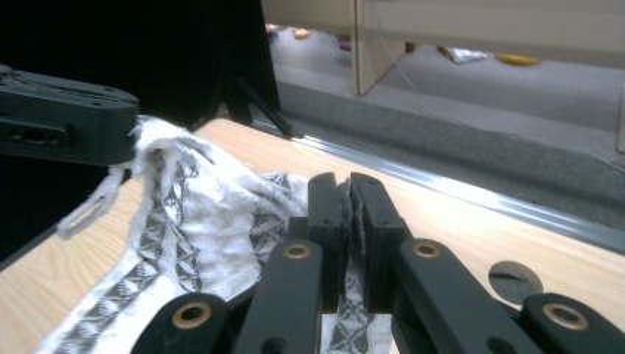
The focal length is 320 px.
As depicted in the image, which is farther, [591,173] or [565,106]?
[565,106]

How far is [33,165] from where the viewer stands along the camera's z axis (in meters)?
1.108

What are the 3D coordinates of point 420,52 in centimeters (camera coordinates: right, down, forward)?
(68.6, -78.5, 201.3)

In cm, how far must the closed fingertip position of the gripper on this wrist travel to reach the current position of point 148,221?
8.9

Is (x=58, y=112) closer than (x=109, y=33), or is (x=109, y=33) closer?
(x=58, y=112)

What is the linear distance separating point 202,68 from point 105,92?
141.0 centimetres

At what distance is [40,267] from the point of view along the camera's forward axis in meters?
0.421

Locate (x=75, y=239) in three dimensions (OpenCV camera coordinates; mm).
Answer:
(-333, 89, 448)

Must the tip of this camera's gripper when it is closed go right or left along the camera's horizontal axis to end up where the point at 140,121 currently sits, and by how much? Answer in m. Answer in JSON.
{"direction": "left", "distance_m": 0.075}

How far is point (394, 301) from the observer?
0.075 metres

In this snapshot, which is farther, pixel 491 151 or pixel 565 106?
pixel 565 106

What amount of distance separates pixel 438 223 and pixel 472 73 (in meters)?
1.699

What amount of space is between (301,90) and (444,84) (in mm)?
792

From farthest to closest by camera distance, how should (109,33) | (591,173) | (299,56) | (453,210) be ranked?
(299,56) → (591,173) → (109,33) → (453,210)

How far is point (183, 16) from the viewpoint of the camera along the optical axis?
1.254 metres

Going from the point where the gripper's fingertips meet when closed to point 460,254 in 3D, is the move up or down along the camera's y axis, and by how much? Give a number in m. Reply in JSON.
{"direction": "down", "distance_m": 0.080}

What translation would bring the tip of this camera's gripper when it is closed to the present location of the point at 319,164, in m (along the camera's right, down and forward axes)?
(0.002, -0.026, 0.380)

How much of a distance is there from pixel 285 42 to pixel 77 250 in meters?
2.280

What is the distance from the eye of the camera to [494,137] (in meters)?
1.384

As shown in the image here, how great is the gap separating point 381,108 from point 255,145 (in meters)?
1.222

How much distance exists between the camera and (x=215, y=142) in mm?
569

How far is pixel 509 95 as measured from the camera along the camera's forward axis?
1.593 m

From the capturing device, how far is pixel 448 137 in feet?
4.666

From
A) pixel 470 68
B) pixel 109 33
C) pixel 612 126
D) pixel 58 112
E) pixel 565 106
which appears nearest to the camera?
pixel 58 112

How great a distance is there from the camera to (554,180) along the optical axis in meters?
1.187

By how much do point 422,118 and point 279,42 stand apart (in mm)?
1401

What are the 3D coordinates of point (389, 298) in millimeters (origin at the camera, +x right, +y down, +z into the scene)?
(19, 29, 77)
